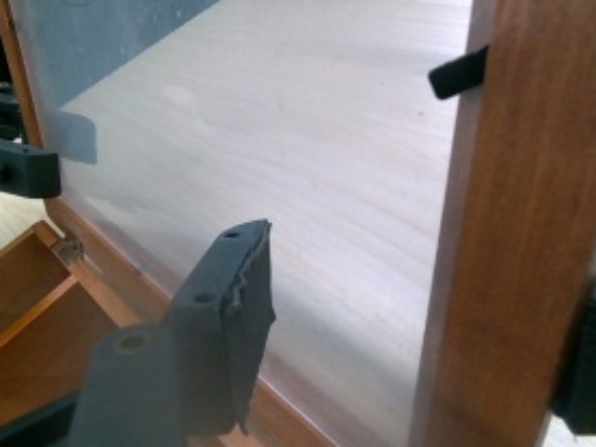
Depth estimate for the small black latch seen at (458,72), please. 5.8 cm
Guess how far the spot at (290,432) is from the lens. 12.5 cm
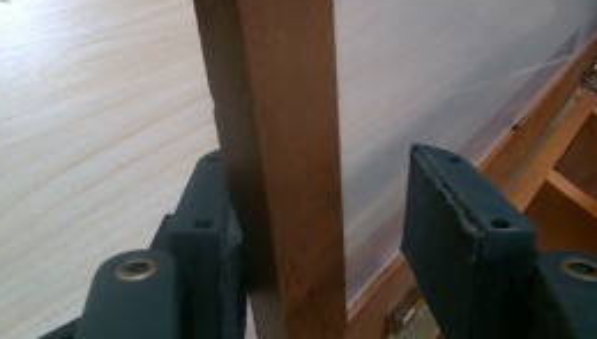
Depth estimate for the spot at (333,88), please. 7.3 cm
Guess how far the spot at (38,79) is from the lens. 20.6 cm
